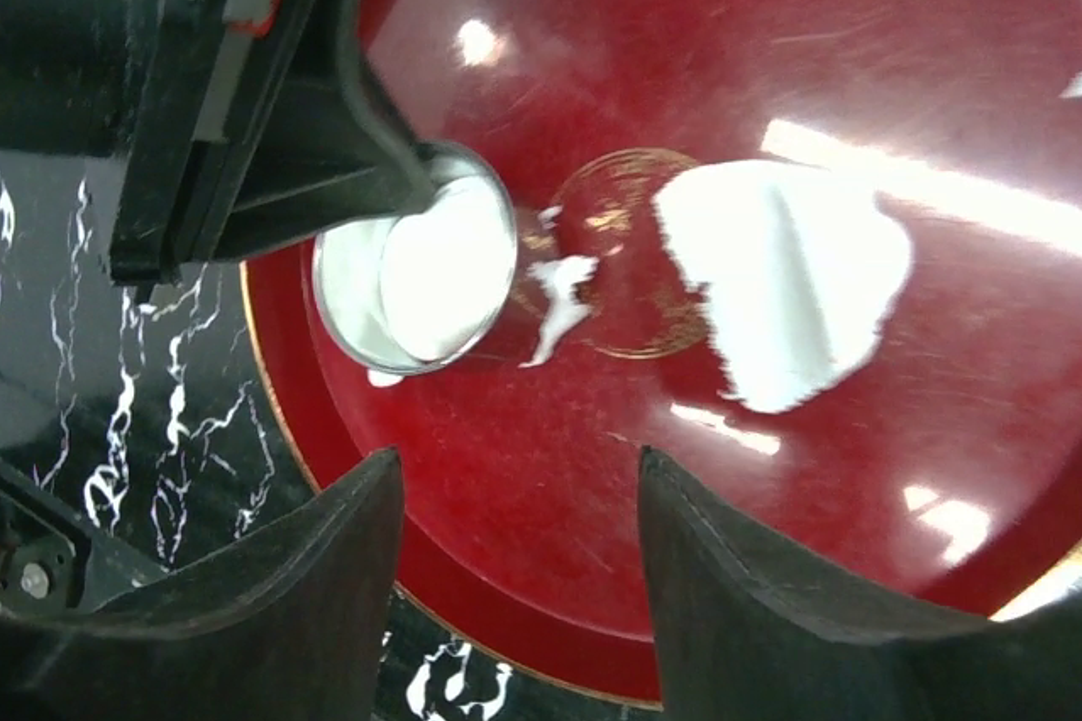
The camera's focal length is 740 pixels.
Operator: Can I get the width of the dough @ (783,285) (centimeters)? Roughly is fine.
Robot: 6 cm
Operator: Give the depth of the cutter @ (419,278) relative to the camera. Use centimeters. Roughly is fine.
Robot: 24 cm
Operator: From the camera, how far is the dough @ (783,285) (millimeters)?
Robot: 229 mm
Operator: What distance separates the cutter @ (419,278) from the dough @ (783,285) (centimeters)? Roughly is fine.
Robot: 12 cm
